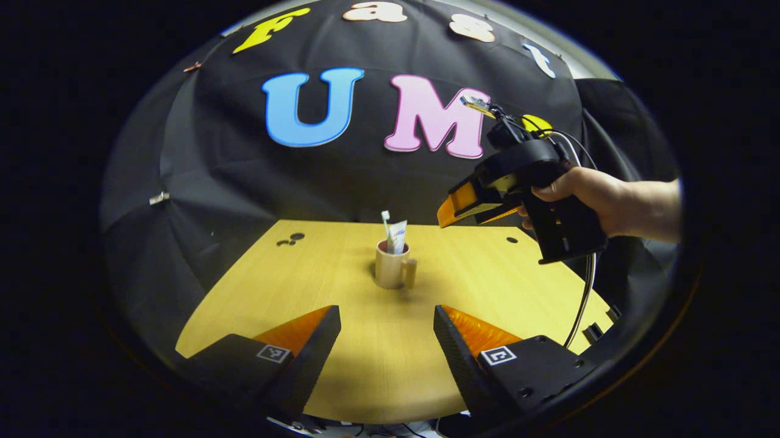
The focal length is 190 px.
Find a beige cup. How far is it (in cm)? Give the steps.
Position in the image: (393, 269)
Edge pixels: (375, 263), (416, 265)
Size in pixels = sqrt((416 - 375)**2 + (265 - 263)**2) = 41 px
True size ~ 9.1 cm
Depth = focal length * true size / size in pixels = 190 * 9.1 / 41 = 42.2 cm
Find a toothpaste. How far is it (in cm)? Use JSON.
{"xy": [397, 239], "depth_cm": 41.0}
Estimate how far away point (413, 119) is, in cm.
52.7
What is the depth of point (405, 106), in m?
0.500
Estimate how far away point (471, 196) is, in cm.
19.3
